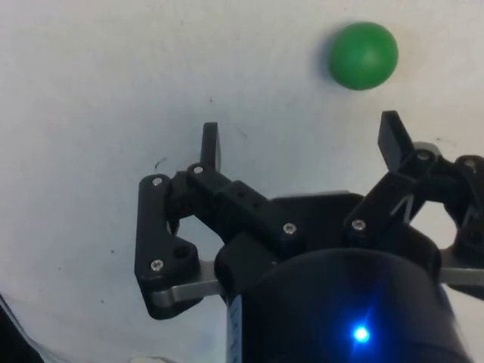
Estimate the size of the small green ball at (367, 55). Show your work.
Actual size: about 4.2 cm
Edges: (329, 55), (398, 55)
Size in the image = 398 - 329 = 69 px
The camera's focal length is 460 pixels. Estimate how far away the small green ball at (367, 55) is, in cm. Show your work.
Distance from the camera = focal length * actual size / size in the image = 460 * 4.2 / 69 = 28.0 cm
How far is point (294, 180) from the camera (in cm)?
39.2
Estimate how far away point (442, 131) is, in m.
0.351
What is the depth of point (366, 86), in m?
0.296
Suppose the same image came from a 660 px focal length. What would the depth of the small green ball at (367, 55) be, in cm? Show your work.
Distance from the camera = focal length * actual size / size in the image = 660 * 4.2 / 69 = 40.2 cm
